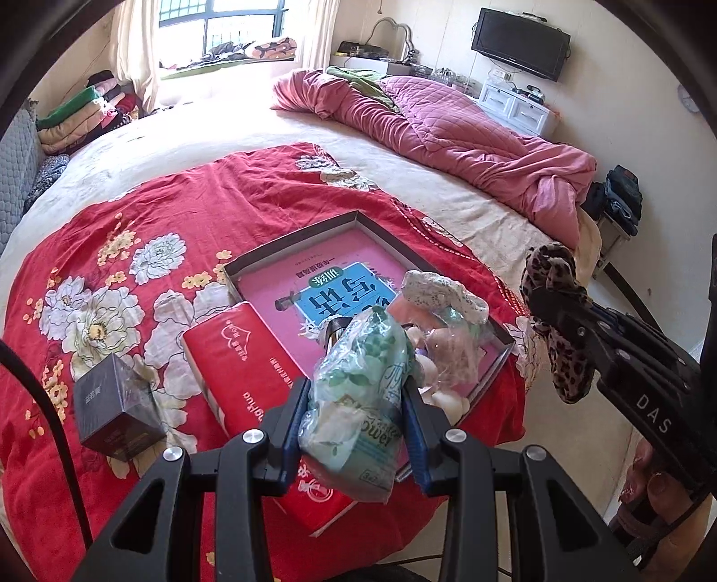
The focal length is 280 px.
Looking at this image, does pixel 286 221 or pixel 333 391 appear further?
pixel 286 221

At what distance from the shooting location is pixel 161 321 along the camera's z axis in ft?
0.906

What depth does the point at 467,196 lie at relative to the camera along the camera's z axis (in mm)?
577

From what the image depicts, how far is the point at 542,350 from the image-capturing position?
0.372m

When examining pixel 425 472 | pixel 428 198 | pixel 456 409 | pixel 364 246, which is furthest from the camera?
pixel 428 198

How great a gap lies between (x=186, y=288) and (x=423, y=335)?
0.297 metres

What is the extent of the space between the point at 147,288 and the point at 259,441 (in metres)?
0.356

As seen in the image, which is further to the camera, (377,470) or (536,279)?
(536,279)

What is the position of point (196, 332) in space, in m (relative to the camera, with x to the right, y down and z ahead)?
(-0.125, 0.015, 0.191)

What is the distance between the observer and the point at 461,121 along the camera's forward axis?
2.056 feet

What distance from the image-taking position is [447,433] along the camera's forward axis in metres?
0.078

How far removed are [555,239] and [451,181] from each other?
0.315 metres

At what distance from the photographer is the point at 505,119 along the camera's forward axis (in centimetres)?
137.1

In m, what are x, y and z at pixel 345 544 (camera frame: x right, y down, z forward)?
(-0.010, 0.209, 0.184)

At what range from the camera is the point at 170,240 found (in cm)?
36.7

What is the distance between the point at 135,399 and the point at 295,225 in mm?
334

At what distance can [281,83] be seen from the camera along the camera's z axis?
76.8cm

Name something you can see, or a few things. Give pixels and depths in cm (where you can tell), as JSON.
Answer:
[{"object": "red floral blanket", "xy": [134, 215], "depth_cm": 38.4}, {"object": "white lacy cloth", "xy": [442, 293], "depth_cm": 27.0}, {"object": "pink quilt", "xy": [471, 134], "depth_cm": 62.4}, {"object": "small dark box", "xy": [117, 411]}, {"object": "pink book", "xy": [313, 278], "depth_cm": 35.0}, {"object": "shallow dark tray", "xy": [295, 241], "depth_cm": 36.6}]
